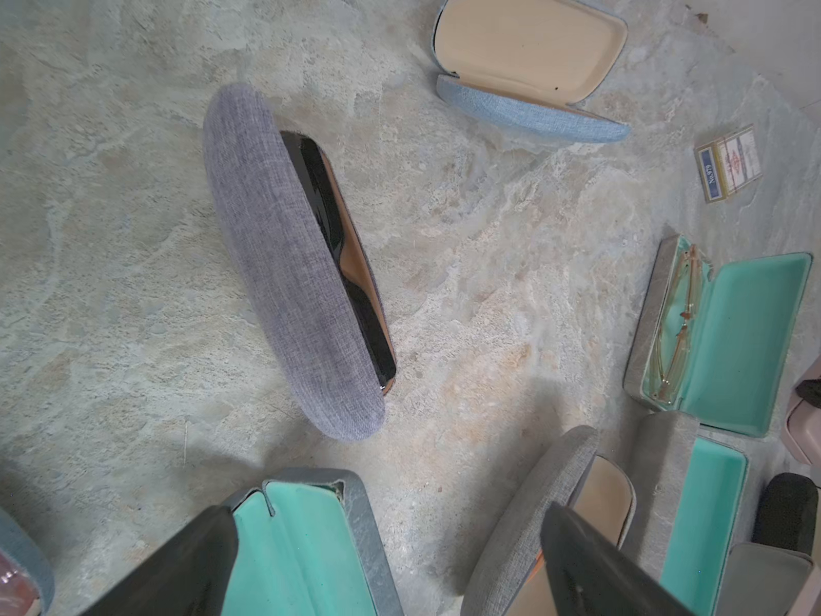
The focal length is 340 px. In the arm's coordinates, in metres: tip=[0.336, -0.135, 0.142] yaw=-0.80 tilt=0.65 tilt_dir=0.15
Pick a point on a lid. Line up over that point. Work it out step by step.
Lid: at (528, 50)
Where the gripper would land: (323, 436)
Error right in the picture ≈ 0.162 m
Error up in the picture ≈ 0.254 m
Picture right, in the arm's axes = (cos(yaw), sin(yaw)) = (cos(-0.80), sin(-0.80)) = (0.697, -0.717)
Picture up, in the arm's axes = (-sin(yaw), cos(yaw)) = (0.717, 0.697)
Move = error right · picture right + error up · picture up = 0.162 · (0.697, -0.717) + 0.254 · (0.717, 0.697) = (0.295, 0.061) m
New position = tip + move = (0.336, -0.135) + (0.295, 0.061) = (0.631, -0.074) m
Distance to move = √(0.295² + 0.061²) = 0.301 m
Lined up already (within 0.02 m)? 0.301 ≥ 0.02, so no
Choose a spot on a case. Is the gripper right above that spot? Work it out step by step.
Case: at (717, 319)
Where the gripper would land: (323, 436)
Error right in the picture ≈ 0.389 m
Error up in the picture ≈ 0.063 m
Picture right, in the arm's axes = (cos(yaw), sin(yaw)) = (cos(-0.80), sin(-0.80)) = (0.697, -0.717)
Picture up, in the arm's axes = (-sin(yaw), cos(yaw)) = (0.717, 0.697)
Move = error right · picture right + error up · picture up = 0.389 · (0.697, -0.717) + 0.063 · (0.717, 0.697) = (0.316, -0.235) m
New position = tip + move = (0.336, -0.135) + (0.316, -0.235) = (0.652, -0.370) m
Distance to move = √(0.316² + (-0.235)²) = 0.394 m
Lined up (within 0.02 m)? 0.394 ≥ 0.02, so no
